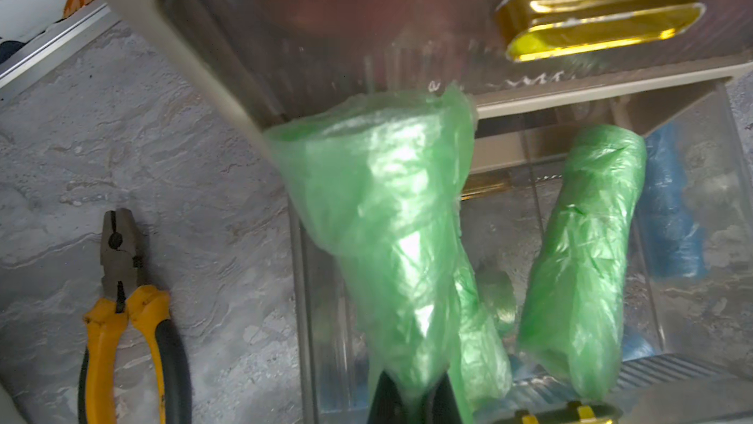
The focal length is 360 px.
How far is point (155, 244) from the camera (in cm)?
26.7
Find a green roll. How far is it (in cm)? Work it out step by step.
Location: (570, 327)
Edge pixels: (565, 379), (597, 126)
Apparent size = sqrt((597 - 565)**2 + (379 - 126)**2) = 255 px
True size ~ 11.0 cm
Distance from the camera = focal length * true size / apparent size = 360 * 11.0 / 255 = 15.5 cm
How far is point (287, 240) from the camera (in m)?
0.27
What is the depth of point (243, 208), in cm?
27.7
